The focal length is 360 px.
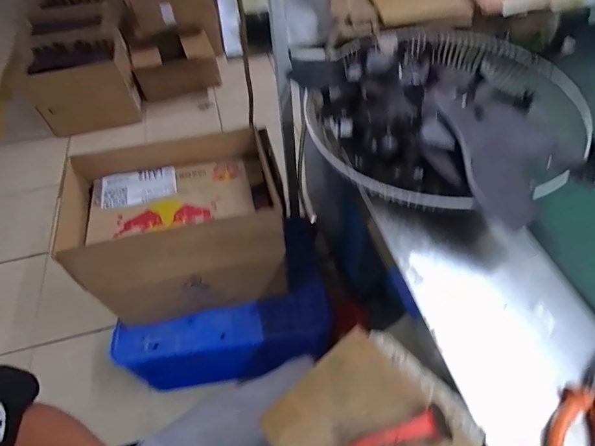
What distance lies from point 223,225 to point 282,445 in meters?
0.47

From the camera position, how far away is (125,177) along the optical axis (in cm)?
92.0

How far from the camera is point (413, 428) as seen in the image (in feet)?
1.11

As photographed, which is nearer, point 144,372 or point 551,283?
point 551,283

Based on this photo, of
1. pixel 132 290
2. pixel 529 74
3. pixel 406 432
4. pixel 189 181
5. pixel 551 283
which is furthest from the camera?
pixel 189 181

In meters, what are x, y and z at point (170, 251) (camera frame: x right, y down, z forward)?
(-0.268, 0.061, 0.770)

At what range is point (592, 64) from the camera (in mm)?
855

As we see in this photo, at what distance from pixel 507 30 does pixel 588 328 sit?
65.7cm

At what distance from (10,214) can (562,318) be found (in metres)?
1.94

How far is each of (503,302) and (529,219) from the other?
121 mm

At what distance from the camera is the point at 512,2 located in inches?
26.95

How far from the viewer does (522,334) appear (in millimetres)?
441

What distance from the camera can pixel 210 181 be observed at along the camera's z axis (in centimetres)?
92.5

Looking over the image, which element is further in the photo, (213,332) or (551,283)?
(213,332)

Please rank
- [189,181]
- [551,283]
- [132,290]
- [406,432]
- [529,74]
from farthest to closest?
[189,181]
[132,290]
[529,74]
[551,283]
[406,432]

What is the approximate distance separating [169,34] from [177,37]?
0.233ft

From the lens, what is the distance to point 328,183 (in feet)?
3.69

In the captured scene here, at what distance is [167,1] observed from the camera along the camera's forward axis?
81.41 inches

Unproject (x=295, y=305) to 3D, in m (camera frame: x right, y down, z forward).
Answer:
(-0.006, 0.220, 0.979)

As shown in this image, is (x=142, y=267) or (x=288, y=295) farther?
(x=288, y=295)

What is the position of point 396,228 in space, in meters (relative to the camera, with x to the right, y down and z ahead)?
(0.146, 0.008, 0.534)

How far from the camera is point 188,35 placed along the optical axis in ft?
6.63

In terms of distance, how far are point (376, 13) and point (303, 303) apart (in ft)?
2.27
